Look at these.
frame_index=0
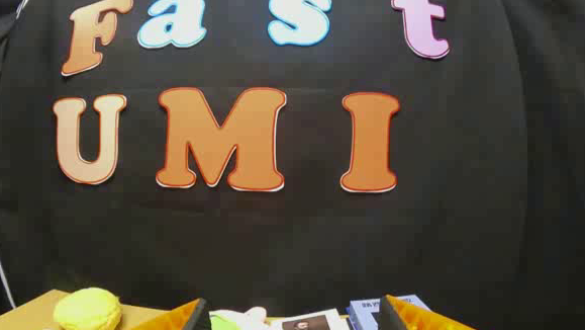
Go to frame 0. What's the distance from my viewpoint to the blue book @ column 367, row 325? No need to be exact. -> Approx. 54cm
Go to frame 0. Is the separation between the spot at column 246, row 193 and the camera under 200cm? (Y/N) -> Y
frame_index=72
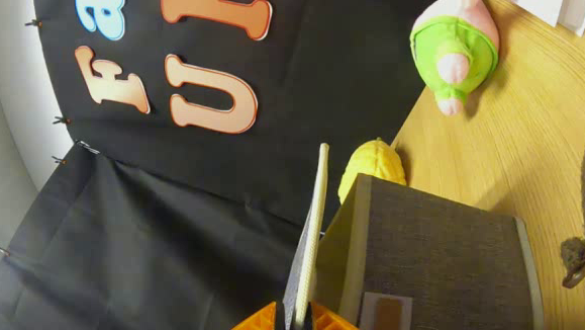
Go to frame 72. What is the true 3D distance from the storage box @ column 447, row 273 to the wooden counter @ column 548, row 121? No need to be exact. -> Approx. 21cm
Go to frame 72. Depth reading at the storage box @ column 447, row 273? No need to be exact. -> Approx. 18cm
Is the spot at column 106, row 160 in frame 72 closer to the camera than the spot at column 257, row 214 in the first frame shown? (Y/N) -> N
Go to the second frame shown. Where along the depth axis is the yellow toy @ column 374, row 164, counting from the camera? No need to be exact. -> Approx. 63cm
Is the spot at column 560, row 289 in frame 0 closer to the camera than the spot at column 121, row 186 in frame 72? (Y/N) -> Y
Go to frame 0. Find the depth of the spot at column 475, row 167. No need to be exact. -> Approx. 87cm
